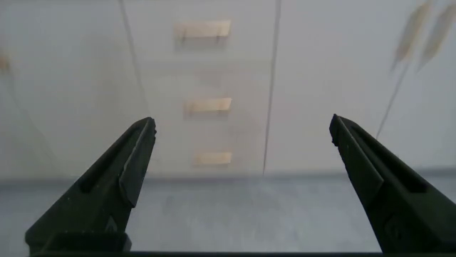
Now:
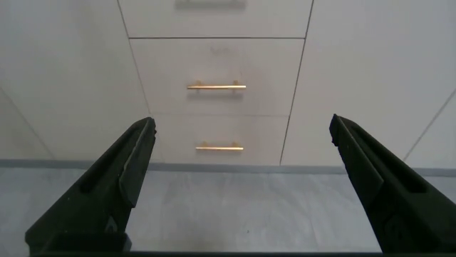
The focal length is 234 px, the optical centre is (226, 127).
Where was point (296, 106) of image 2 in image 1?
[272, 119]
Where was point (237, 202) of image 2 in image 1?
[228, 208]
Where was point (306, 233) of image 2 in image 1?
[289, 231]
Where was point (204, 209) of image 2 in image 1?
[199, 215]
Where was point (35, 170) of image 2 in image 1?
[39, 190]
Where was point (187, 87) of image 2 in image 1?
[184, 106]
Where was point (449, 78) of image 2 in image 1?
[385, 93]
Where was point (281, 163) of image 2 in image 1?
[265, 172]
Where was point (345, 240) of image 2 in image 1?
[324, 235]
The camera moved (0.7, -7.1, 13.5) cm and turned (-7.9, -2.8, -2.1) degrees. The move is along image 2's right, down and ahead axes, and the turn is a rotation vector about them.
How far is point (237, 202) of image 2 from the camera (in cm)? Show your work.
Same point in image 1: (228, 208)
Lens distortion: small
Corrected for the turn = (228, 208) rotated by (7.9, 2.8, 2.1) degrees = (237, 174)
Disparity in y = 174 - 202 = -28 px
Pixels from centre = 174 - 127 = 47 px
Depth = (focal length * move down - pixels from centre * move ahead) / disparity = (234 * (-7.1) - 47 * 13.5) / (-28) = (-1661.4 - 634.5) / (-28) = -2295.9 / (-28) = 82.0 cm
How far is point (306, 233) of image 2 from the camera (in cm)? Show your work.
Same point in image 1: (289, 231)
Lens distortion: small
Corrected for the turn = (289, 231) rotated by (7.9, 2.8, 2.1) degrees = (295, 198)
Disparity in y = 198 - 233 = -35 px
Pixels from centre = 198 - 127 = 71 px
Depth = (focal length * move down - pixels from centre * move ahead) / disparity = (234 * (-7.1) - 71 * 13.5) / (-35) = (-1661.4 - 958.5) / (-35) = -2619.9 / (-35) = 74.9 cm
